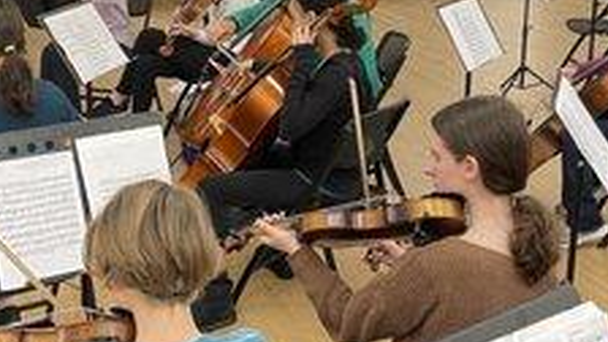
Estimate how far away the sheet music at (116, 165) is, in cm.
307.2
